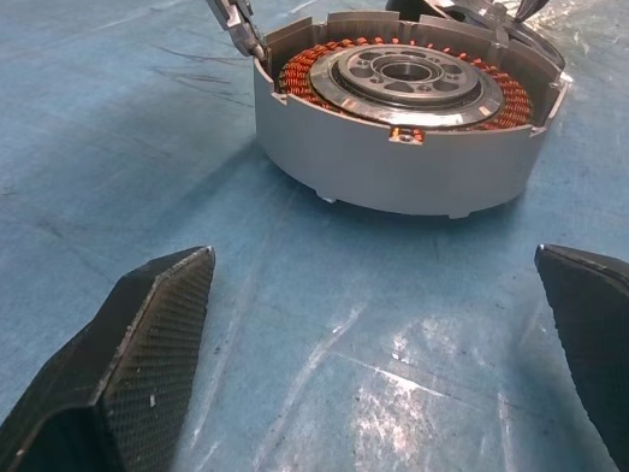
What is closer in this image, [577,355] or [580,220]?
[577,355]

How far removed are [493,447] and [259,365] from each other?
0.161 ft

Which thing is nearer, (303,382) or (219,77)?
(303,382)

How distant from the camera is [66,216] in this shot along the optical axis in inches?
5.18

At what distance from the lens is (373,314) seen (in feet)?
0.370

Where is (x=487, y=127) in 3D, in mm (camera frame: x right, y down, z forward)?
(47, -29, 126)

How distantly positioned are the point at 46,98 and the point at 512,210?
17.4cm

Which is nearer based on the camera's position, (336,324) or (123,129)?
(336,324)

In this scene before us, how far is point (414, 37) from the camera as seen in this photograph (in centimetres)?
17.2

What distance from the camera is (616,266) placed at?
0.079 m

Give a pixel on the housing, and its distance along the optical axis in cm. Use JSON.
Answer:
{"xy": [408, 108], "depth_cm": 12.7}

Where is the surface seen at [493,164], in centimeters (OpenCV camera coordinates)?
(4.4, -1.8, 11.5)

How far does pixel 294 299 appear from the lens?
4.52 inches

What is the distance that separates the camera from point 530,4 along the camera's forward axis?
0.664ft

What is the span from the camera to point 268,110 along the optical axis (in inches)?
4.89

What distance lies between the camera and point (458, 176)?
11.5 centimetres

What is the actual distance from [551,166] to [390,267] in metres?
0.083
